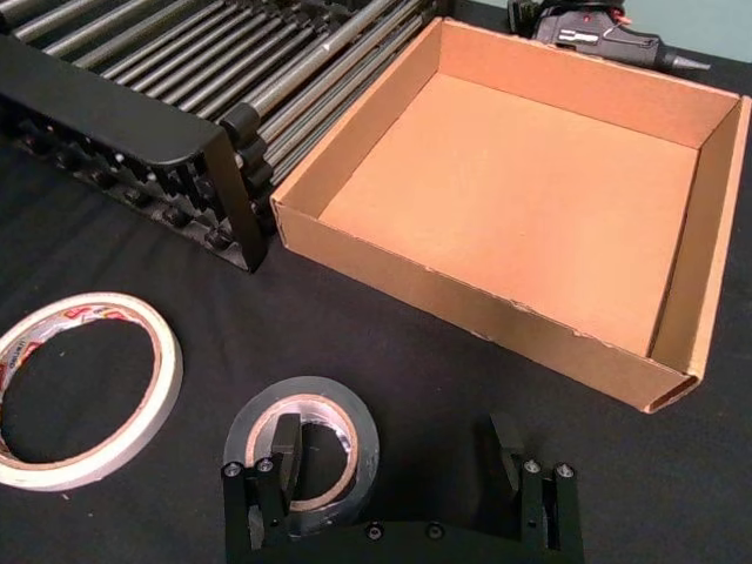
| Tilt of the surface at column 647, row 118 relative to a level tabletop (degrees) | 88 |
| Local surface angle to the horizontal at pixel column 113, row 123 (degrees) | 2 |
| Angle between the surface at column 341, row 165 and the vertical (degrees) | 1 |
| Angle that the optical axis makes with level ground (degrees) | 55 |
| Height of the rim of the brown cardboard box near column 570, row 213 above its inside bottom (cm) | 3.8 |
